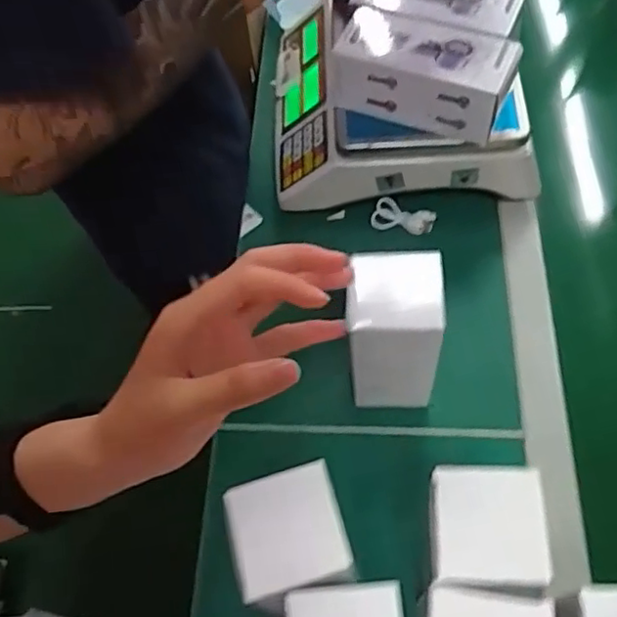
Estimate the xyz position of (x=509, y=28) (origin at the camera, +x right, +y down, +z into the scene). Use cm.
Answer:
(19.1, -26.5, 60.2)

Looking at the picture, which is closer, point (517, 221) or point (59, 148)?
point (59, 148)

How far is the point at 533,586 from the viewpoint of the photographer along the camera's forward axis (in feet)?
1.295

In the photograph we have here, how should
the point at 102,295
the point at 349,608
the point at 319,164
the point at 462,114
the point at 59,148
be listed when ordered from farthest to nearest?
the point at 102,295
the point at 319,164
the point at 462,114
the point at 59,148
the point at 349,608

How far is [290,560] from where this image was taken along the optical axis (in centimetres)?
41.1

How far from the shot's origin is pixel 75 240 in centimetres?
176.8

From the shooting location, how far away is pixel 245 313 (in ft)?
1.029

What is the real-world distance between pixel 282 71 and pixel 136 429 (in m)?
0.608

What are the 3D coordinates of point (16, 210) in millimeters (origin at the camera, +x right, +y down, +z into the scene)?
(-797, -266, 1746)

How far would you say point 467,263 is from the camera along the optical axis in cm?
70.1

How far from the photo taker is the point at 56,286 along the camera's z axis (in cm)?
177.2

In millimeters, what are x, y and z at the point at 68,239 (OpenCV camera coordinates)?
(-661, -192, 1767)

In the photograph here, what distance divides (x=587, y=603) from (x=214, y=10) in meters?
0.470

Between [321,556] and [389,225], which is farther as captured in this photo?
[389,225]

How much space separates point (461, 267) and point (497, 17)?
0.828 feet

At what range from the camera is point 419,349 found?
507 mm

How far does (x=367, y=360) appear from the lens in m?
0.541

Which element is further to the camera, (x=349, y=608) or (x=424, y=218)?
(x=424, y=218)

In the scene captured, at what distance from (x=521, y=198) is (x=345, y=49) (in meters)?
0.256

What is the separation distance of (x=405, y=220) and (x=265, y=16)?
38.2 centimetres

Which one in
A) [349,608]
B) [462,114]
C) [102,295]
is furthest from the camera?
[102,295]

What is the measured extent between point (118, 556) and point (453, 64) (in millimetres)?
630

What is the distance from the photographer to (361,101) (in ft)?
2.109
